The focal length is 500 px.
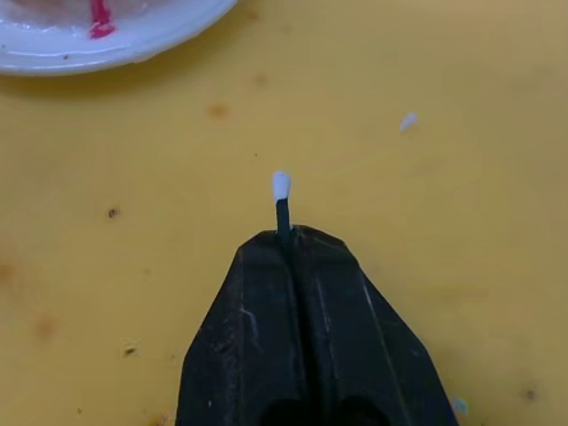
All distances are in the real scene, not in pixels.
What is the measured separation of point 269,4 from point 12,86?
91 millimetres

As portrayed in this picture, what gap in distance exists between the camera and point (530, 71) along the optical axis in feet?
0.50

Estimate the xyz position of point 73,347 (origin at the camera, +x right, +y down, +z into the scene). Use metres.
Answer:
(-0.045, 0.028, 0.103)

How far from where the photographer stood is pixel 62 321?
10.6 cm

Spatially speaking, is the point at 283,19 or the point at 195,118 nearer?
the point at 195,118

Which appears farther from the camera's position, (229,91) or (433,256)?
(229,91)

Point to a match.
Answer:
[282, 204]

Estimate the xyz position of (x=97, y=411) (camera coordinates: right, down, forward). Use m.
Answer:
(-0.036, 0.039, 0.095)

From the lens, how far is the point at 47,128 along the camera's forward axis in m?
0.14

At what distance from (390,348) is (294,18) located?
13.3 centimetres

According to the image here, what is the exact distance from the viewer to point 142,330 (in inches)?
4.13

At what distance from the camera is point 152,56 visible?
0.474 ft

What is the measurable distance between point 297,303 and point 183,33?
10.3 centimetres

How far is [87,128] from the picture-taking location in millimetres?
139

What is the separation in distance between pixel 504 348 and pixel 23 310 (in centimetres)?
10.3

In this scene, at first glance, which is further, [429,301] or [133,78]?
[133,78]

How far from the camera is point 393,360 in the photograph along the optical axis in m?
0.07

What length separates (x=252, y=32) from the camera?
0.17 meters
